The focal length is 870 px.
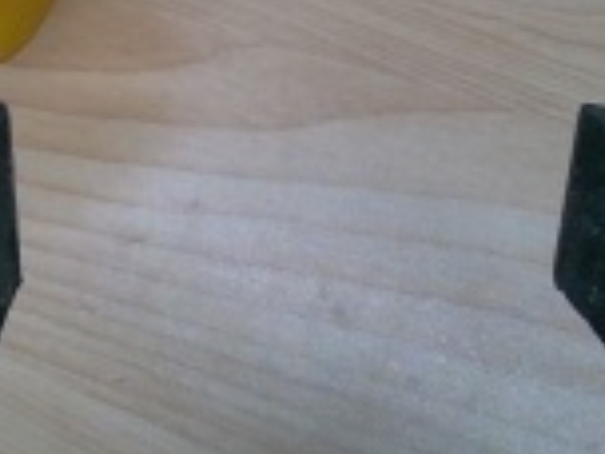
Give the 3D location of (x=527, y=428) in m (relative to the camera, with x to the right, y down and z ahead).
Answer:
(0.035, 0.032, 0.147)

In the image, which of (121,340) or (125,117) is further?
(125,117)

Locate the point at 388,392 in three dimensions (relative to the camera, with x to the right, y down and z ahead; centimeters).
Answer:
(1.4, 2.7, 15.1)

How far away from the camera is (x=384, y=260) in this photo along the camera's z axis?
16.3 cm

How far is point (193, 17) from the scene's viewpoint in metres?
0.198

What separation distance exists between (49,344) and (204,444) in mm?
35

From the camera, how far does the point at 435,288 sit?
0.523 ft

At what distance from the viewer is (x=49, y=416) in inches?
5.97

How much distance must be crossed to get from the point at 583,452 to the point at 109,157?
0.339 feet

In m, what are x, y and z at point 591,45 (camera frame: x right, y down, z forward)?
(0.060, -0.038, 0.185)

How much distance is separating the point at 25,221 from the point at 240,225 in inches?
1.74

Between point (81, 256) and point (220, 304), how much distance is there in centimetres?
3.0

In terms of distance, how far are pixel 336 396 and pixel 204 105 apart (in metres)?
0.069

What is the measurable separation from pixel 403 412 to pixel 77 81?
10.1 cm

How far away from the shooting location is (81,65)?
0.632ft

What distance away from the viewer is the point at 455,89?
182mm

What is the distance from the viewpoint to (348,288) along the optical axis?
160 mm

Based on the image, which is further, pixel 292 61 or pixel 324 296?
pixel 292 61

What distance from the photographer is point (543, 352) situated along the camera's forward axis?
0.501ft

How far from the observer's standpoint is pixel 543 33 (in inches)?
7.39

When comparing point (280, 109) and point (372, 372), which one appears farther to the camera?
point (280, 109)
